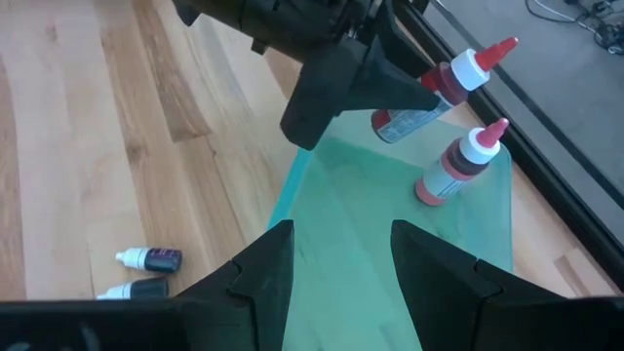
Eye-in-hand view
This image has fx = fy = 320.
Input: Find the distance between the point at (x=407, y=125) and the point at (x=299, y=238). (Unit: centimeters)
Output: ~13.7 cm
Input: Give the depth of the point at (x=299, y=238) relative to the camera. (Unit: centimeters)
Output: ~29.0 cm
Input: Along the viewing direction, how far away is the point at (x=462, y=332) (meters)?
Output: ~0.065 m
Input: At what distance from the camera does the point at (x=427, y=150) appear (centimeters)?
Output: ~34.4 cm
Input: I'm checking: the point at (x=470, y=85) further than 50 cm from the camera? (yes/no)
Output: no
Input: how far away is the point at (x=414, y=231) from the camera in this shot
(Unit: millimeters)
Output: ~94 mm
